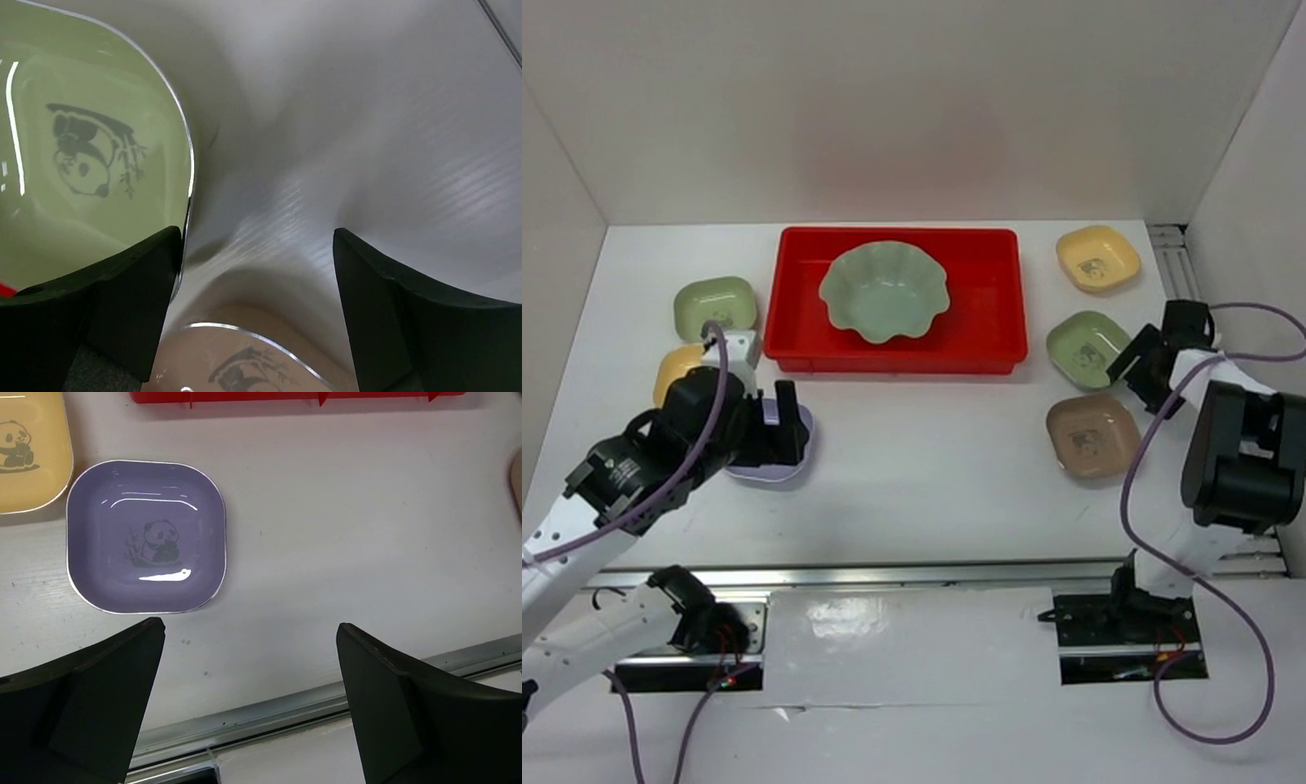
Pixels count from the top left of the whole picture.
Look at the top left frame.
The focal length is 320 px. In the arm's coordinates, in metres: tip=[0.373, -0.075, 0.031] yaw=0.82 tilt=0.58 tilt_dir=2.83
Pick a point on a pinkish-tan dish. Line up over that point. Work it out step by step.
Pinkish-tan dish: pixel (245, 363)
Where the gripper would land: (264, 222)
Offset right in the picture ≈ -0.013 m
Offset up in the picture ≈ -0.101 m
Picture right, in the arm's axes = (cos(yaw), sin(yaw)) = (cos(0.82), sin(0.82)) = (0.682, 0.731)
Picture up, in the arm's axes = (-sin(yaw), cos(yaw)) = (-0.731, 0.682)
Move = offset right × picture right + offset up × picture up = -0.013 × (0.682, 0.731) + (-0.101) × (-0.731, 0.682) = (0.065, -0.078) m
Goal = tip + move = (0.373, -0.075) + (0.065, -0.078) = (0.438, -0.153) m
Length of the move = √(0.065² + (-0.078)²) = 0.102 m
Already lined up (within 0.02 m)? 0.102 ≥ 0.02, so no
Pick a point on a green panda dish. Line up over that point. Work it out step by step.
Green panda dish: pixel (74, 154)
Where the gripper would land: (264, 222)
Offset right in the picture ≈ -0.108 m
Offset up in the picture ≈ 0.029 m
Picture right, in the arm's axes = (cos(yaw), sin(yaw)) = (cos(0.82), sin(0.82)) = (0.682, 0.731)
Picture up, in the arm's axes = (-sin(yaw), cos(yaw)) = (-0.731, 0.682)
Move = offset right × picture right + offset up × picture up = -0.108 × (0.682, 0.731) + 0.029 × (-0.731, 0.682) = (-0.095, -0.059) m
Goal = tip + move = (0.373, -0.075) + (-0.095, -0.059) = (0.278, -0.134) m
Length of the move = √((-0.095)² + (-0.059)²) = 0.112 m
Already lined up (within 0.02 m)? 0.112 ≥ 0.02, so no
